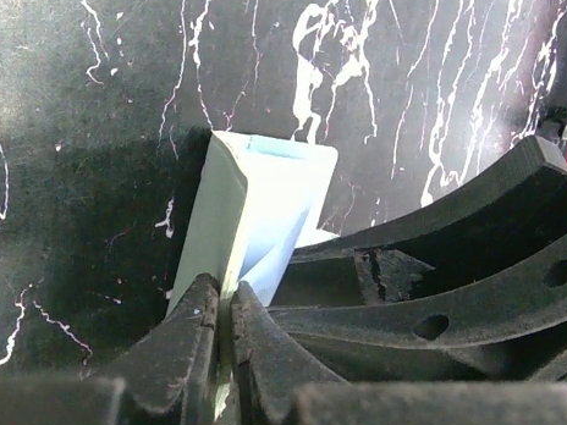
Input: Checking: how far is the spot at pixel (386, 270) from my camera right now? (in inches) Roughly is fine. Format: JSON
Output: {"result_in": 7}
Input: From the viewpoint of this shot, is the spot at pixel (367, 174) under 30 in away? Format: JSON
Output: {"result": true}
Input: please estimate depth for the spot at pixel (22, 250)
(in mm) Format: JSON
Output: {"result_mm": 158}
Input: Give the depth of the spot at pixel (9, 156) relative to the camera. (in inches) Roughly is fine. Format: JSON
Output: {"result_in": 6}
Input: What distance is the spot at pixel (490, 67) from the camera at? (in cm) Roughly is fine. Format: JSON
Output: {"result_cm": 36}
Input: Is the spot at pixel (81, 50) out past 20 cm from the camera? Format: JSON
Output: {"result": false}
